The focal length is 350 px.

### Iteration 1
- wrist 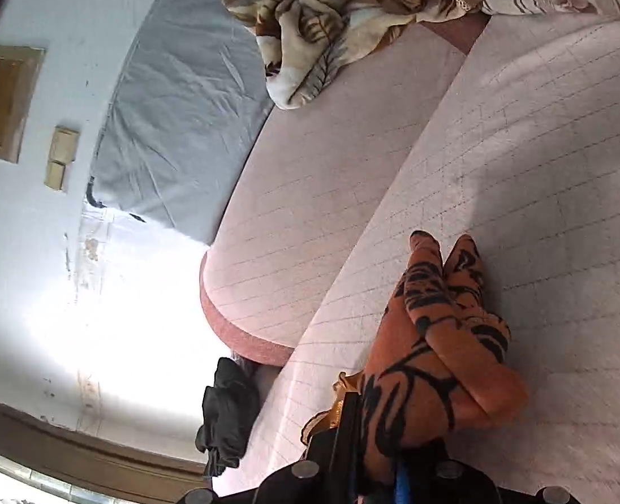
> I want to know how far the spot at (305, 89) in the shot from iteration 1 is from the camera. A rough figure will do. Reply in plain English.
The estimated depth of the spot at (305, 89) in the shot from iteration 1 from the camera is 0.50 m.

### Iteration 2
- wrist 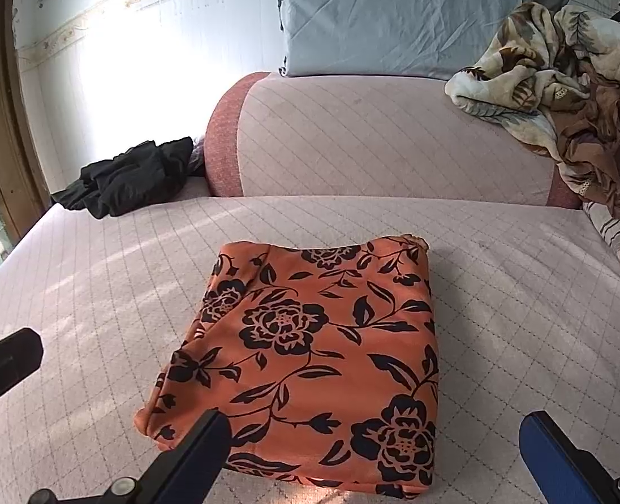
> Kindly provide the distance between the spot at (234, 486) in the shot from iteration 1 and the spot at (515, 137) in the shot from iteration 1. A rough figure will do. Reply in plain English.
The straight-line distance between the spot at (234, 486) in the shot from iteration 1 and the spot at (515, 137) in the shot from iteration 1 is 0.87 m.
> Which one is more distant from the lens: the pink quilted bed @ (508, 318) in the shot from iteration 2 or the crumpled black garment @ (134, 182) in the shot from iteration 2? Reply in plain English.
When the pink quilted bed @ (508, 318) in the shot from iteration 2 and the crumpled black garment @ (134, 182) in the shot from iteration 2 are compared by camera distance, the farther is the crumpled black garment.
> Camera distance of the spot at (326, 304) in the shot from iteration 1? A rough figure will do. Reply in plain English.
Measured from the camera, the spot at (326, 304) in the shot from iteration 1 is 0.58 m away.
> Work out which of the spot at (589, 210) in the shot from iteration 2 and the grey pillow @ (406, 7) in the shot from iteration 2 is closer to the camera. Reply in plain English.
Weighing the spot at (589, 210) in the shot from iteration 2 against the grey pillow @ (406, 7) in the shot from iteration 2 for camera distance, the nearer is the spot at (589, 210) in the shot from iteration 2.
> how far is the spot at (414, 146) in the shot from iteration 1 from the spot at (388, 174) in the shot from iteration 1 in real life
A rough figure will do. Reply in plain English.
The distance from the spot at (388, 174) in the shot from iteration 1 to the spot at (414, 146) in the shot from iteration 1 is 0.06 m.
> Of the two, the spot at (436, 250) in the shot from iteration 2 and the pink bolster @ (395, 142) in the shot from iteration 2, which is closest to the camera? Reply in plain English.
Measured from the camera, the closer of the spot at (436, 250) in the shot from iteration 2 and the pink bolster @ (395, 142) in the shot from iteration 2 is the spot at (436, 250) in the shot from iteration 2.
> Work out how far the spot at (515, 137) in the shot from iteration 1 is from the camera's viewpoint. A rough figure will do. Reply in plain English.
The z-distance from the camera to the spot at (515, 137) in the shot from iteration 1 is 0.28 m.
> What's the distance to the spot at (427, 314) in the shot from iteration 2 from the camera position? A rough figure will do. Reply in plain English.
Relative to the camera, the spot at (427, 314) in the shot from iteration 2 sits at a depth of 0.35 m.
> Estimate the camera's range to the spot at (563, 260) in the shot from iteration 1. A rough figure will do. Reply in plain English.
The spot at (563, 260) in the shot from iteration 1 is at a depth of 0.20 m.
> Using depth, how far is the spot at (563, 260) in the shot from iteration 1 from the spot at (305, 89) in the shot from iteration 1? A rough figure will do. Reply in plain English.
The straight-line distance between the spot at (563, 260) in the shot from iteration 1 and the spot at (305, 89) in the shot from iteration 1 is 0.44 m.
